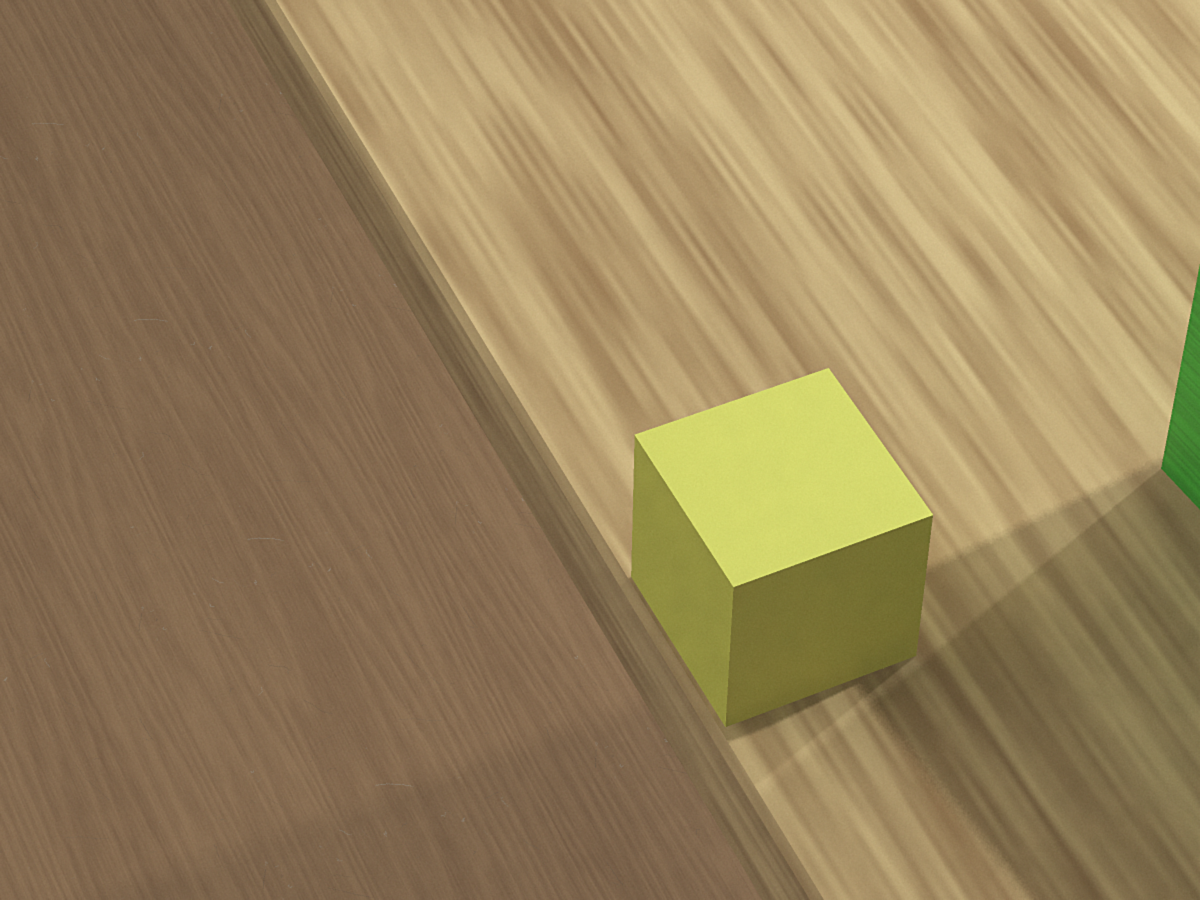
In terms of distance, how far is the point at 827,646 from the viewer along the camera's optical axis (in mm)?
770

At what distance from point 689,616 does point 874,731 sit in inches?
1.88

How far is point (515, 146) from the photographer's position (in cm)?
90.0

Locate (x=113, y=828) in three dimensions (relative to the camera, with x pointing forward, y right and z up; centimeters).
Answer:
(183.6, -25.3, -19.7)

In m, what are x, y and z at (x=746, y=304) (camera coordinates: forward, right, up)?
(0.863, 0.036, 0.036)

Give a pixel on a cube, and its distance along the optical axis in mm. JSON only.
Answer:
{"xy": [778, 545], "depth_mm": 747}

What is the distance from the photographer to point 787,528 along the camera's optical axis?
75.0 cm

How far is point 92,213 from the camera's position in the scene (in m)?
2.15

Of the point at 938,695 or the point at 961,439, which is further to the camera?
the point at 961,439

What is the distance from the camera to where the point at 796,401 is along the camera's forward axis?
0.78m

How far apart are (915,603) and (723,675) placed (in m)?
0.05

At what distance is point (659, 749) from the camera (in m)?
1.88

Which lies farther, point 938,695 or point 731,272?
point 731,272

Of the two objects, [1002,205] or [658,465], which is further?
[1002,205]

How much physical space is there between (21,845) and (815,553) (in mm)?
1151

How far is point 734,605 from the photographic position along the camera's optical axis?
2.441 feet

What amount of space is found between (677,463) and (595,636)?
1.17 meters

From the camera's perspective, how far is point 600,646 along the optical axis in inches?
75.65
